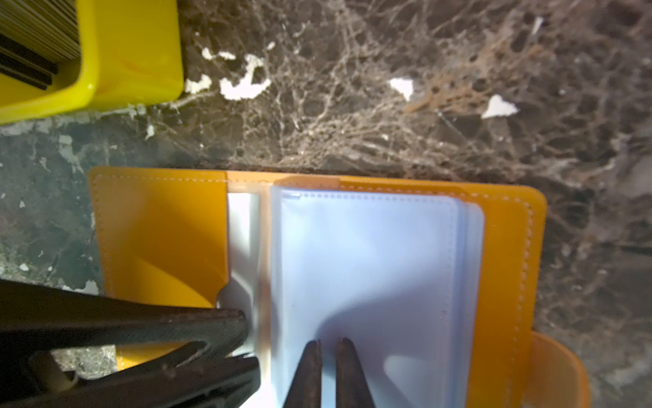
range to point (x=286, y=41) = 9.6 centimetres.
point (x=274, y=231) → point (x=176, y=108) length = 6.5 centimetres.
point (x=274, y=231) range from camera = 9.8 centimetres.
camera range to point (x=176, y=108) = 11.3 centimetres.
